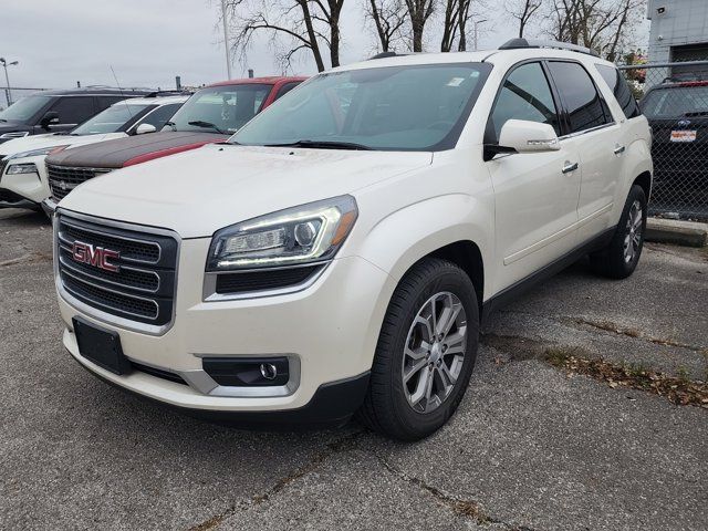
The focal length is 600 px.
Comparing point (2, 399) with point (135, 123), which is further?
point (135, 123)

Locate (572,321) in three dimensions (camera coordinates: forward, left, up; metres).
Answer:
(4.23, -1.53, -0.39)

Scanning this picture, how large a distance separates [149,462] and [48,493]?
1.31ft

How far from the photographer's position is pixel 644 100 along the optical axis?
25.5ft

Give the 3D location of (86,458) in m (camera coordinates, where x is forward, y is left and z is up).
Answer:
(2.67, 1.18, -0.85)

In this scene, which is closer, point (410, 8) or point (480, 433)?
point (480, 433)

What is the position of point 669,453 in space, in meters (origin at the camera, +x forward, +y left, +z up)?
(2.64, -1.38, -0.82)

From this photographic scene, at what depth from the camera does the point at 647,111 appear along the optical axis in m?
7.51

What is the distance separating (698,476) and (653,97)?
21.2ft

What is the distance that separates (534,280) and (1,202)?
735cm

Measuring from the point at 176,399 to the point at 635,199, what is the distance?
4143 mm

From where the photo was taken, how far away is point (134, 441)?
9.14 feet

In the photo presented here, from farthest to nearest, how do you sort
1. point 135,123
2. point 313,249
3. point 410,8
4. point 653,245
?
point 410,8, point 135,123, point 653,245, point 313,249

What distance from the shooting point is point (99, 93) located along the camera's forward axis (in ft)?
34.8

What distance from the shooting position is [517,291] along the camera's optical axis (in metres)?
3.45

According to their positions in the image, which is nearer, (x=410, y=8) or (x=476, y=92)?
(x=476, y=92)

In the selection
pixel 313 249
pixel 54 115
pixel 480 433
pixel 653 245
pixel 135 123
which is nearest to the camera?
pixel 313 249

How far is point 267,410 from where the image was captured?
2.25m

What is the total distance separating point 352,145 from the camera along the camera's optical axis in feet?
10.2

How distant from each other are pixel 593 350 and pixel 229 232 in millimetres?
2543

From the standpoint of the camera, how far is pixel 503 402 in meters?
3.10

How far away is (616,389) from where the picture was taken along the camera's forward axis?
3.22 m

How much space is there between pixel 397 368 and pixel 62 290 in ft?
5.26
